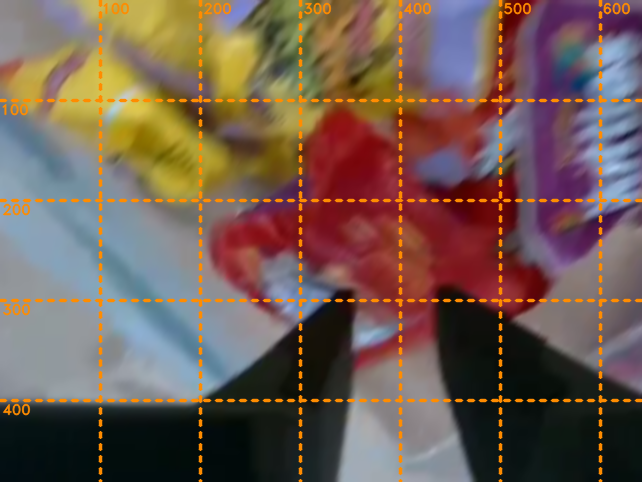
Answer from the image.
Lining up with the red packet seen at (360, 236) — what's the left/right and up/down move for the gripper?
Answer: Left: 1.0 centimetres / up: 0.9 centimetres.
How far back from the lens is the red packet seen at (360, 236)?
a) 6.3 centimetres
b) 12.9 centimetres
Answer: b
